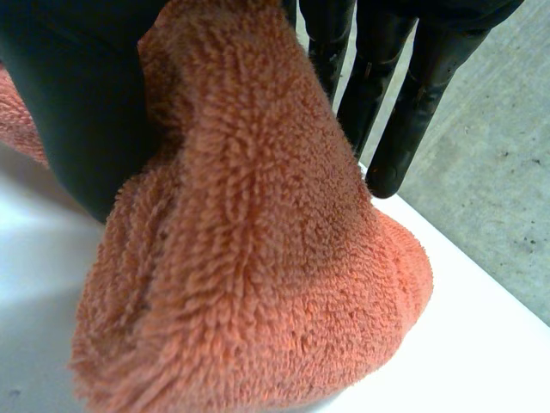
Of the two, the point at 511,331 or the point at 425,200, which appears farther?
the point at 425,200

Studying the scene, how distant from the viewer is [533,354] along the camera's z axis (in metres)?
0.33

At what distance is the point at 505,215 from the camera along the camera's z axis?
0.51m

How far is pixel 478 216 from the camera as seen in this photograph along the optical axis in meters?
0.53

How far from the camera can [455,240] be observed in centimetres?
55.3

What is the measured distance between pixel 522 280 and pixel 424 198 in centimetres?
18.6

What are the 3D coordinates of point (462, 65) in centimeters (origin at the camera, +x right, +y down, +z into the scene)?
(30.4, -21.9, 53.4)

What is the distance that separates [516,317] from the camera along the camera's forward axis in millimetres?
411

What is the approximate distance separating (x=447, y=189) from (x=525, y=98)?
0.17 meters

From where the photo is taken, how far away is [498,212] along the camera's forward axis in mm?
518

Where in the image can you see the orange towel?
(259, 283)

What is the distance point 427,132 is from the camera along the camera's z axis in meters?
0.57

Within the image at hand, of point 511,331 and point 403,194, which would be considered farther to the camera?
point 403,194

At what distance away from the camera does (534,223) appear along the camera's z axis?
1.620 ft

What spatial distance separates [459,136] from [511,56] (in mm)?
131

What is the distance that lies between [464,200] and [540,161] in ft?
0.37

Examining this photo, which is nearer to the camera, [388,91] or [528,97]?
[528,97]

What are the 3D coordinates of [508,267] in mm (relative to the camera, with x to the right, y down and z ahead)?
(362, 97, 513)
